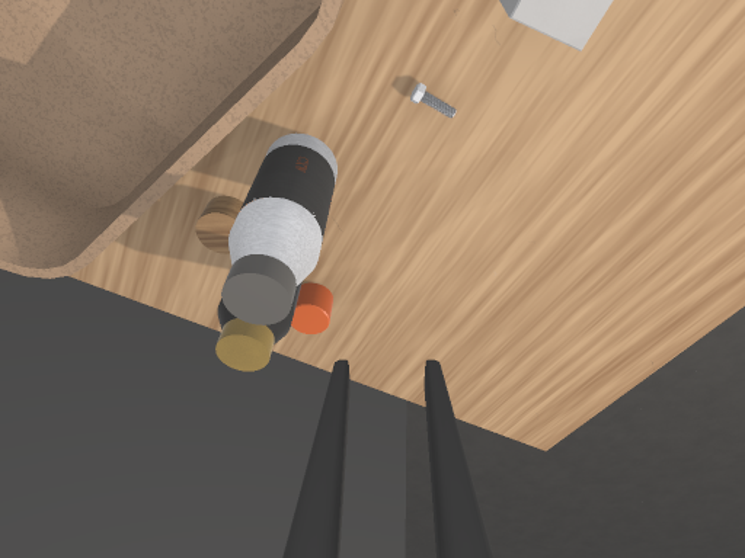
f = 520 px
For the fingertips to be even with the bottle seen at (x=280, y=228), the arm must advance 4 in.
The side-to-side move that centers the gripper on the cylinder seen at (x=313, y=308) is 2 in to the left.
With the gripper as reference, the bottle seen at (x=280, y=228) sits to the left.
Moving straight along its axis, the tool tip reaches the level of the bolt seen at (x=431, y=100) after 8 in.
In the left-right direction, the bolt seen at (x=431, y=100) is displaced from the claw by 1 in to the right.
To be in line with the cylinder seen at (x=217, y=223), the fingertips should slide 4 in to the left.
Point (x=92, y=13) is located 10 in from the end effector's fingertips.
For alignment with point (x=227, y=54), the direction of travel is left.
